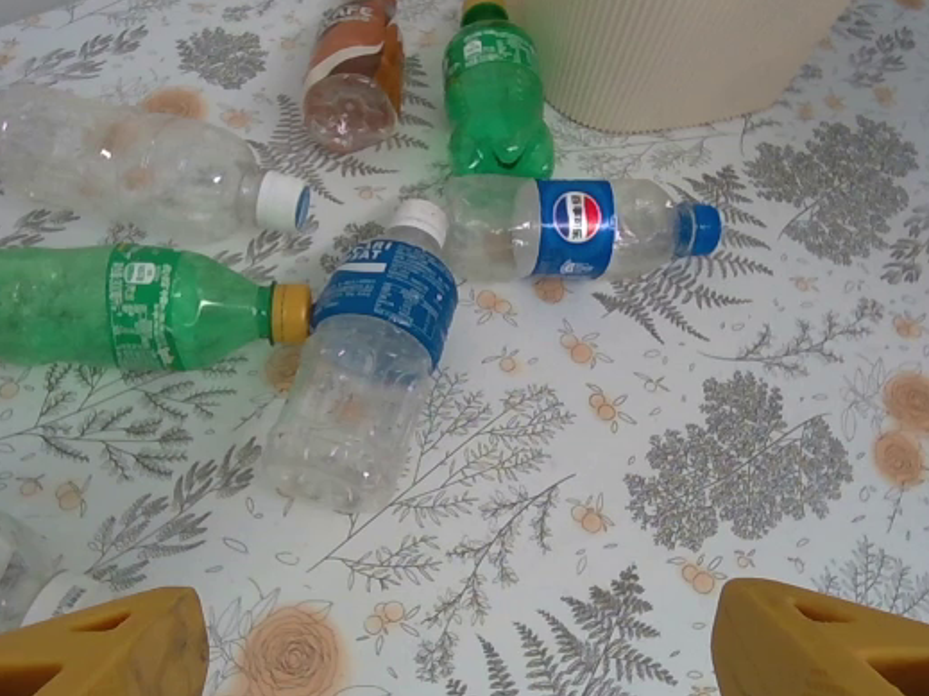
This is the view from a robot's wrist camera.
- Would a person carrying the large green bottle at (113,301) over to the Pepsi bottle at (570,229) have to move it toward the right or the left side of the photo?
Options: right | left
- right
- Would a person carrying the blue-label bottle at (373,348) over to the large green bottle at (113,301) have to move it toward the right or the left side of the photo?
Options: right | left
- left
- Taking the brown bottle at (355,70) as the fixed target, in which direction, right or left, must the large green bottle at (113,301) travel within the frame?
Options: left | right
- right
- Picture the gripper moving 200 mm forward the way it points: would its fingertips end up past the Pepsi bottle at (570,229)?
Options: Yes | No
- No
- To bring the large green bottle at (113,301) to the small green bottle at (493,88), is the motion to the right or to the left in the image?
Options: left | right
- right
